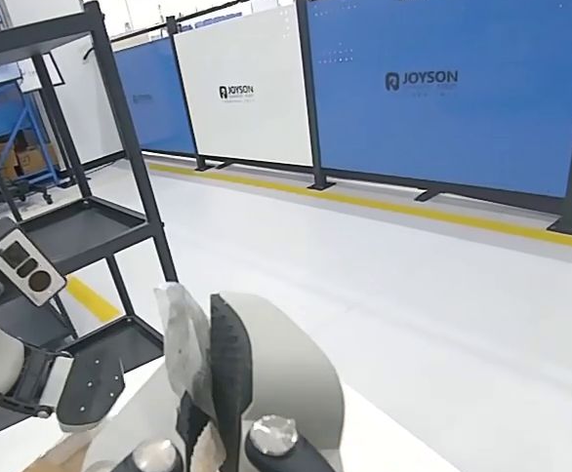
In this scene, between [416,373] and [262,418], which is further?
[416,373]

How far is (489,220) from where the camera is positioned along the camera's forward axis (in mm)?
2376

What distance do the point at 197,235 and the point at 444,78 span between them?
1501 millimetres

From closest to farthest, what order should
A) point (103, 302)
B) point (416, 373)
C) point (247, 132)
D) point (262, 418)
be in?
point (262, 418), point (416, 373), point (103, 302), point (247, 132)

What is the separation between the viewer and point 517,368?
145.3cm

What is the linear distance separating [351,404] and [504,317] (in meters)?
1.302

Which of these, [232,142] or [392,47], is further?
[232,142]

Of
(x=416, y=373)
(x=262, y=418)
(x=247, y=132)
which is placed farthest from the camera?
(x=247, y=132)

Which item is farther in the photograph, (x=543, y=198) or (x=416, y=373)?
(x=543, y=198)

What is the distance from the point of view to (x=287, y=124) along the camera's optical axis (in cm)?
325.1

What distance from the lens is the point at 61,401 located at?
0.275 m

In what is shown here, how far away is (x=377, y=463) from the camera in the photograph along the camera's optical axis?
482 millimetres

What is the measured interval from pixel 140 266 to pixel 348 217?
114.1cm

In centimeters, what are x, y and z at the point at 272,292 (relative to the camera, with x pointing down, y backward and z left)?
(26.9, -204.8, 6.9)

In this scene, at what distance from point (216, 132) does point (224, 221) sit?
3.865 feet

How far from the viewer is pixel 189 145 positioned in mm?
4009

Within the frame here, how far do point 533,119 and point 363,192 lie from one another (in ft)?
3.382

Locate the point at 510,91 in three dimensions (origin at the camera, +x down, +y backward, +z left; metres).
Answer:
(-0.603, -2.228, -0.953)

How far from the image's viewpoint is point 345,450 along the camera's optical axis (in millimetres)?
504

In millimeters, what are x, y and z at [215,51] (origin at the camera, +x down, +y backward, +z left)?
(-1260, -3464, 516)

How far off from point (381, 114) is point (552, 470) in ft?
6.618

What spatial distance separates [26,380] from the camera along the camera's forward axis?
0.280 meters

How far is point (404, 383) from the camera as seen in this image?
1.449 metres
